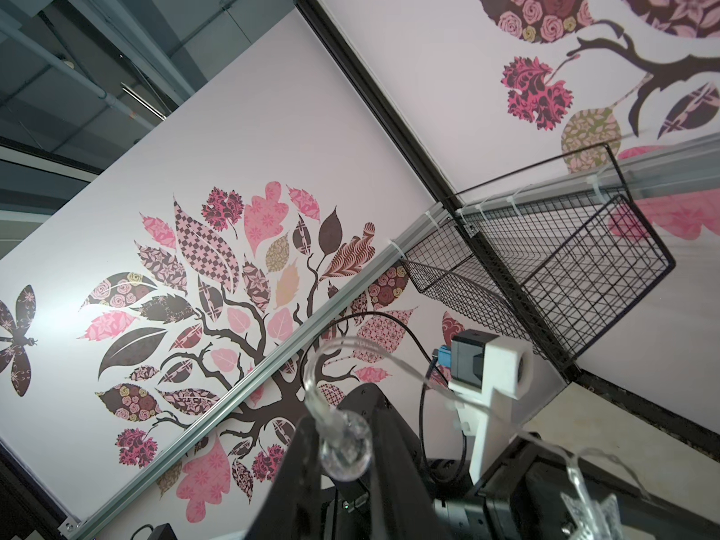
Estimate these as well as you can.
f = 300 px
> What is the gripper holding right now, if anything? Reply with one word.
Nothing
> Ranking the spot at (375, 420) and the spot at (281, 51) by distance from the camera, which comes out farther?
The spot at (281, 51).
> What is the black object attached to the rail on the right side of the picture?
It is a black wire mesh basket.
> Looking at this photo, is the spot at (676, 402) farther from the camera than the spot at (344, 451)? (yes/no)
Yes.
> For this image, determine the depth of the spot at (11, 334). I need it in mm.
Around 585 mm.
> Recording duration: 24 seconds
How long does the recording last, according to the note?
It lasts 24 seconds.
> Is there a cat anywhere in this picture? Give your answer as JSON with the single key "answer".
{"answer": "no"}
